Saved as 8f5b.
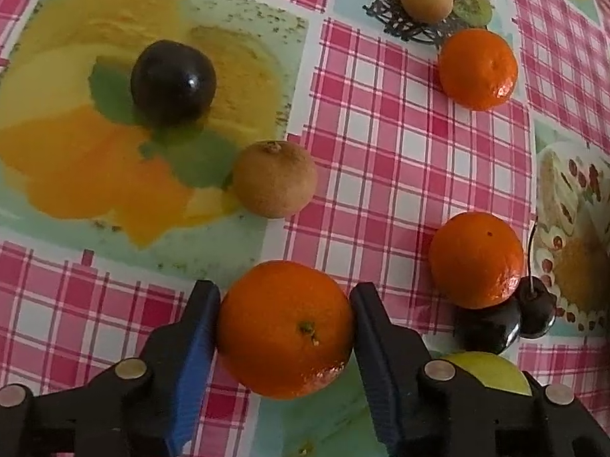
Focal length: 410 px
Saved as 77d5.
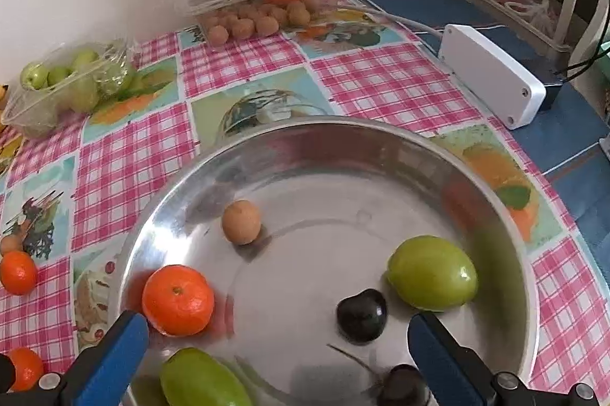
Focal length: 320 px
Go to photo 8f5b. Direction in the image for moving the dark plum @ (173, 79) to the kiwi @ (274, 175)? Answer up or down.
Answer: down
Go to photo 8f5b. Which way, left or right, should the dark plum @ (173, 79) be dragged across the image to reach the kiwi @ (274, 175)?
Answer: right
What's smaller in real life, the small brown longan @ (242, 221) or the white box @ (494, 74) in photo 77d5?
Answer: the small brown longan
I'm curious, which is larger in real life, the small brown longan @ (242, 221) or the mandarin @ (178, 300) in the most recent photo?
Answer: the mandarin
